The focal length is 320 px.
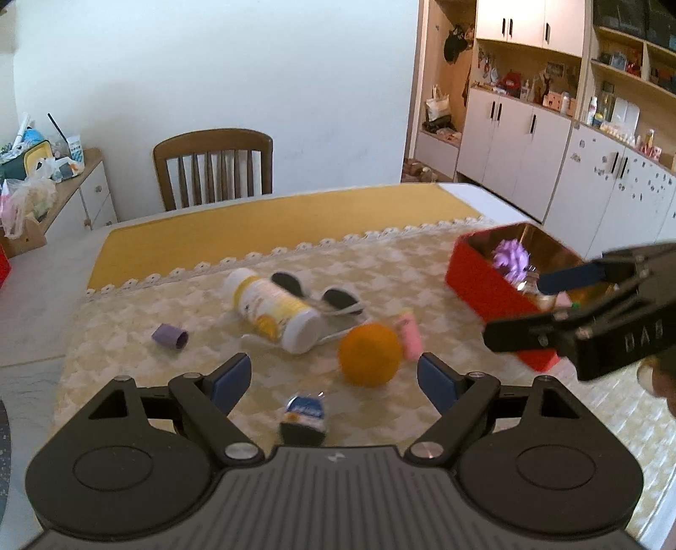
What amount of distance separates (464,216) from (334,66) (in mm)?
884

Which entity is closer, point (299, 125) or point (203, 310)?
point (203, 310)

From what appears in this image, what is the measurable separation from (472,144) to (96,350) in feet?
8.95

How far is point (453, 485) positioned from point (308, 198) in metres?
0.54

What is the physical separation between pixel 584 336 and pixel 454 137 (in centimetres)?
297.5

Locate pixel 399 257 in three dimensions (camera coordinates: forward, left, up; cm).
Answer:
(42.2, -8.6, 3.3)

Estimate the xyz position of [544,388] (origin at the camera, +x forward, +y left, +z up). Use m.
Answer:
(0.078, -0.065, -0.033)

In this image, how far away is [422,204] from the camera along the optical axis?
55.9 centimetres

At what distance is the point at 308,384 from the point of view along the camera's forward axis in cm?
26.3

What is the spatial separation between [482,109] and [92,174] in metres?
2.56

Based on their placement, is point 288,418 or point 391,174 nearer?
point 288,418

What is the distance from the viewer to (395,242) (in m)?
0.45

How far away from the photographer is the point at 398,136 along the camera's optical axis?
1.31 m

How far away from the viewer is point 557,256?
0.38m

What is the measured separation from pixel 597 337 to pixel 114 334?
0.39 metres

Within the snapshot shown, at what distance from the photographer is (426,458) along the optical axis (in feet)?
0.18

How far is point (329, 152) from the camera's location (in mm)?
1230

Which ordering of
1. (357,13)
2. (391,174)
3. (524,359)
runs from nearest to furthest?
(524,359)
(357,13)
(391,174)

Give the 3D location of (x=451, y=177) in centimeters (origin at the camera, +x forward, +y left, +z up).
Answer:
(264.7, -106.0, 95.6)

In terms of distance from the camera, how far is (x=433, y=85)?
2.58 meters

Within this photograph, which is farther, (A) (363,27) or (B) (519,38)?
(B) (519,38)

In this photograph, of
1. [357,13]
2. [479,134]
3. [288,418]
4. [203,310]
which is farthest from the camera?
[479,134]

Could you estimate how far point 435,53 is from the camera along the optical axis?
237.2cm
